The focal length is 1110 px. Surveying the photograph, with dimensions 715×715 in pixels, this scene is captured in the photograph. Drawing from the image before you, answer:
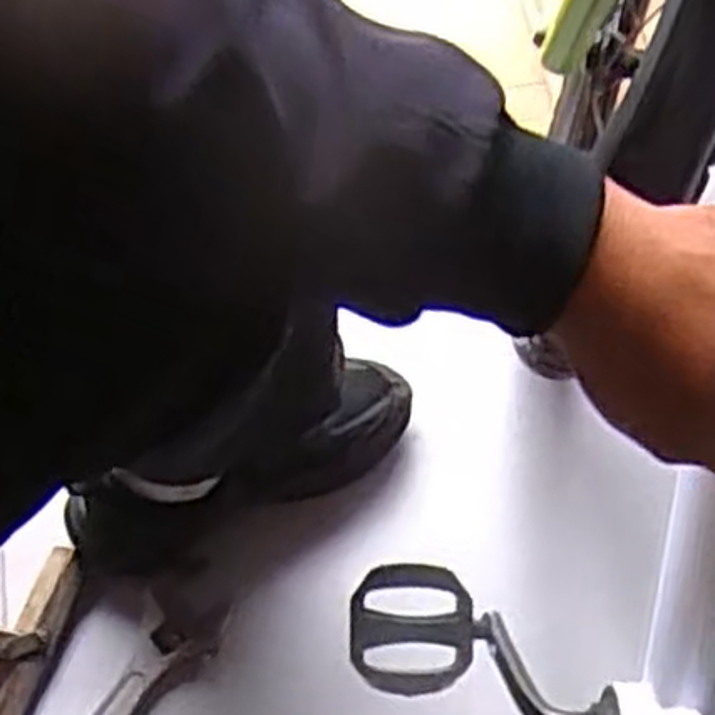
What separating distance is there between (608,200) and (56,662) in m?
0.603

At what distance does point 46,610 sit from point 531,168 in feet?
1.943

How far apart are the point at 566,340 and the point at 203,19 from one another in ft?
0.510

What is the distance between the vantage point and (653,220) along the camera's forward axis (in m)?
0.385

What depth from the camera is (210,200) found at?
371 millimetres

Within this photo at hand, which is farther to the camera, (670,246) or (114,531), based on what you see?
(114,531)

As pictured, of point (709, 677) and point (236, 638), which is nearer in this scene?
point (709, 677)

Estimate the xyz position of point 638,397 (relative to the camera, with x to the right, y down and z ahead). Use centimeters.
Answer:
(9.8, 1.4, 38.4)

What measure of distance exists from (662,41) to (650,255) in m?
0.286

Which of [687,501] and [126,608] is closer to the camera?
[687,501]

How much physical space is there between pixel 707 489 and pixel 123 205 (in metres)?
0.345

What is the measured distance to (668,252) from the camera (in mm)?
375

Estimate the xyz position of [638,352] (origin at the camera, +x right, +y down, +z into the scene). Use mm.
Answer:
(95, -1, 372)

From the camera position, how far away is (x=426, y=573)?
675 millimetres

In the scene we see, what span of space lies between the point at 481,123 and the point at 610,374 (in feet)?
0.315

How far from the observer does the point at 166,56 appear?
347 mm

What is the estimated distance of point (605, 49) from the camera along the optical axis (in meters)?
0.783

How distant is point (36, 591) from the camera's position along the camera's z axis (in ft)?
2.697

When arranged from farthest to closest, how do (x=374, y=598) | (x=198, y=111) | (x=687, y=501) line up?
(x=374, y=598), (x=687, y=501), (x=198, y=111)

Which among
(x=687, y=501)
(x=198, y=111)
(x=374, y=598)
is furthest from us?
(x=374, y=598)

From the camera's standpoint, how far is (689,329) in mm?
368

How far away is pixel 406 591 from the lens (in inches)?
26.41

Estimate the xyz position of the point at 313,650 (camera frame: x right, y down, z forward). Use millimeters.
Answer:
(-34, 226, 836)
